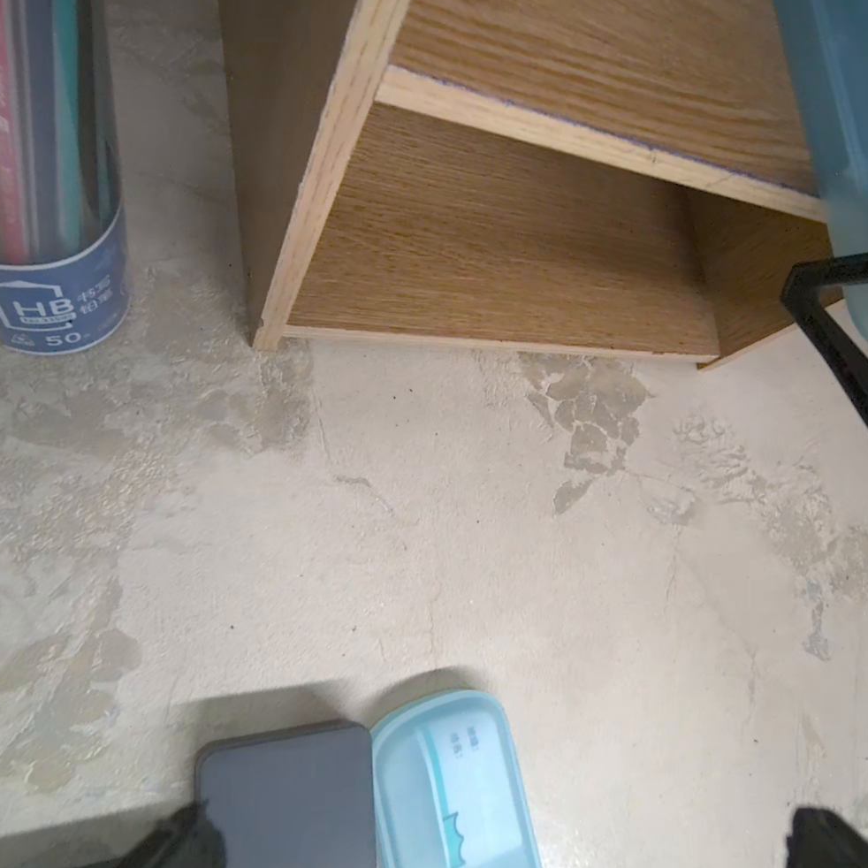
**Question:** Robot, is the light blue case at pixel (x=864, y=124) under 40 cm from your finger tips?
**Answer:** Yes

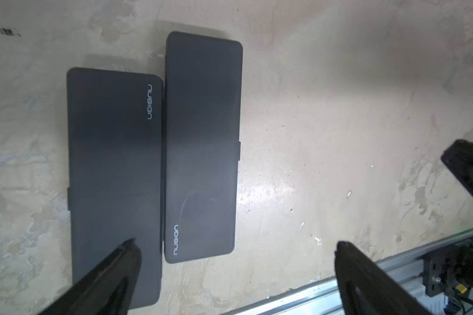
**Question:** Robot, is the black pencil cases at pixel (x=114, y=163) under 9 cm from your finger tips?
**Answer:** No

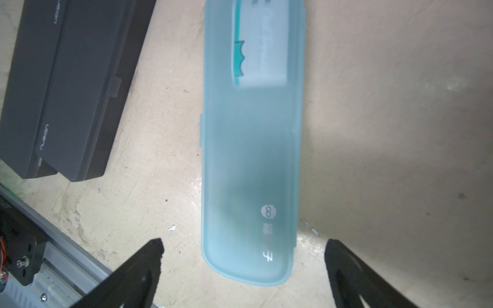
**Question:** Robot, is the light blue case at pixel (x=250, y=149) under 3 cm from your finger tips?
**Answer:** No

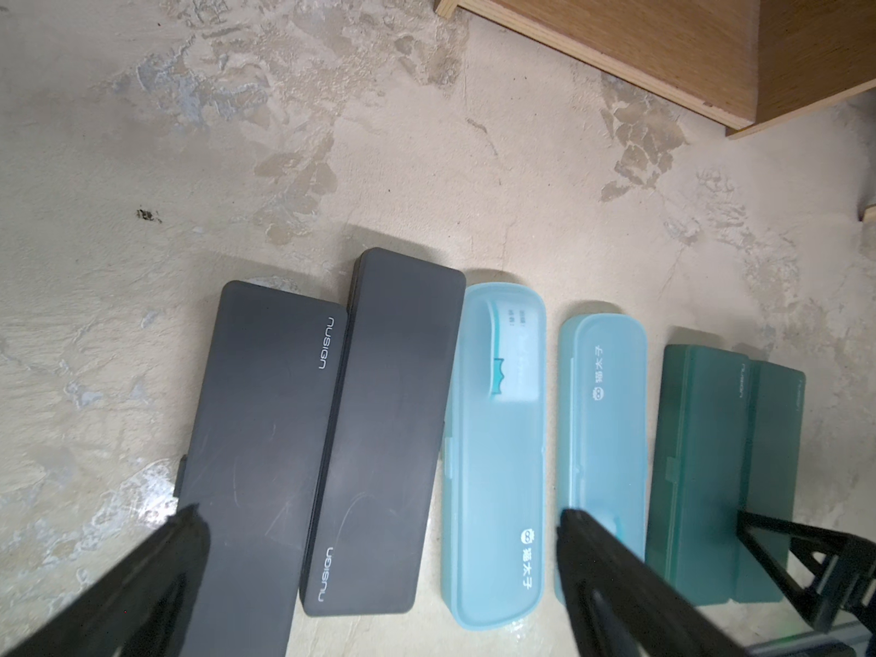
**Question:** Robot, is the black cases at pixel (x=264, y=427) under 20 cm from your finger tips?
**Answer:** Yes

